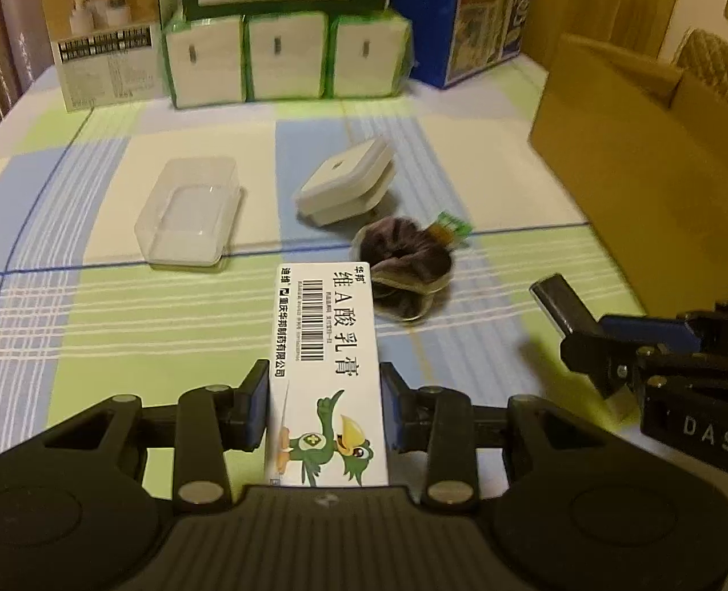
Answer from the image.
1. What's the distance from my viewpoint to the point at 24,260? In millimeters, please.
247 millimeters
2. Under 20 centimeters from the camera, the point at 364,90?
Nope
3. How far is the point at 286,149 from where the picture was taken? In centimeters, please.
35.7 centimeters
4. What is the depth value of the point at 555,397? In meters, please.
0.234 meters
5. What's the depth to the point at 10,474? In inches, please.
1.9 inches
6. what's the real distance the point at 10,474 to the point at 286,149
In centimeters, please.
34.7 centimeters
